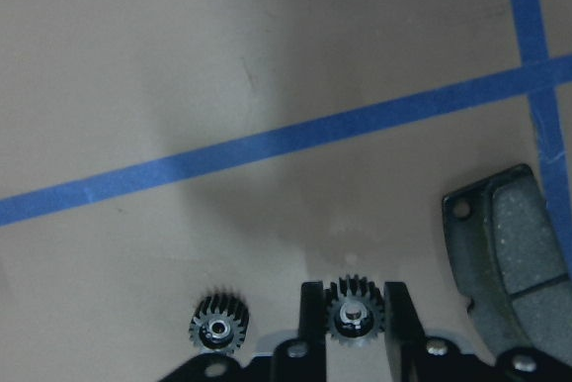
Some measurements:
What distance is the small black bearing gear at (x=349, y=312) from the robot's fingertips (cm)? Answer in JSON.
Answer: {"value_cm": 0.9}
